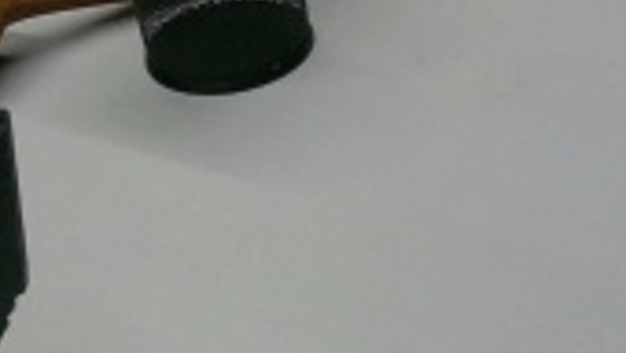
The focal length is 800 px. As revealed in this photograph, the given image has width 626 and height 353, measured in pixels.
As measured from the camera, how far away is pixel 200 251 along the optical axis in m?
0.286

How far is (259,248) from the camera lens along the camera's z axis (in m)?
0.285

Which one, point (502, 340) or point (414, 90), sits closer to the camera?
point (502, 340)

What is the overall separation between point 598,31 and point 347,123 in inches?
5.22

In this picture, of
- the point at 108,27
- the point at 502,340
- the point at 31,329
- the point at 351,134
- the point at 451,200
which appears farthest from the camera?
the point at 108,27

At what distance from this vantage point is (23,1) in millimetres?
391

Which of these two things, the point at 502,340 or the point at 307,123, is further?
the point at 307,123

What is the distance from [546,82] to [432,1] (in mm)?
93

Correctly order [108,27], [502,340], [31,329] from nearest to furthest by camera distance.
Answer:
[502,340], [31,329], [108,27]

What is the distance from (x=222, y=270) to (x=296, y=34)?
0.436 ft

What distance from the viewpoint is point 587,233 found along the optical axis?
27.3 cm

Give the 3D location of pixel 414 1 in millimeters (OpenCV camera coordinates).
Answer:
(53, -92, 413)

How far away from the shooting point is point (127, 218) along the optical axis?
0.999 feet

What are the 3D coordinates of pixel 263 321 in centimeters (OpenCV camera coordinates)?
(-1.6, 4.5, 25.9)

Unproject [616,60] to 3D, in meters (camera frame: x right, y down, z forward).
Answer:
(0.136, -0.052, 0.351)

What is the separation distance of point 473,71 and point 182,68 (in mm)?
131

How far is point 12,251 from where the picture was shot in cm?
8.6

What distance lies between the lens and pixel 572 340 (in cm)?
24.2

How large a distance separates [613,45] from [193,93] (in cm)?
19.3

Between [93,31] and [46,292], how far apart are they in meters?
0.188

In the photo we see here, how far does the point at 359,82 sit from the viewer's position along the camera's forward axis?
360 millimetres

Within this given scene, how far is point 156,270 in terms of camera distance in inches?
11.12

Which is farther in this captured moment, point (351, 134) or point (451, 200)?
point (351, 134)
